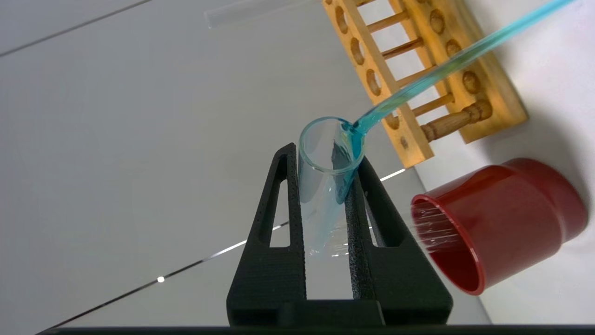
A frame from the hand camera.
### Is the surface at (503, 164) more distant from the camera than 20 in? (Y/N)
N

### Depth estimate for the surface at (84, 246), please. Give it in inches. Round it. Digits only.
16

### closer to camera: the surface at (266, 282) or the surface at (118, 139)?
surface at (266, 282)

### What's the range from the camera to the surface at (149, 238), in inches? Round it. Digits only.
16

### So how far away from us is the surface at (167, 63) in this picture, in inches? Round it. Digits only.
17

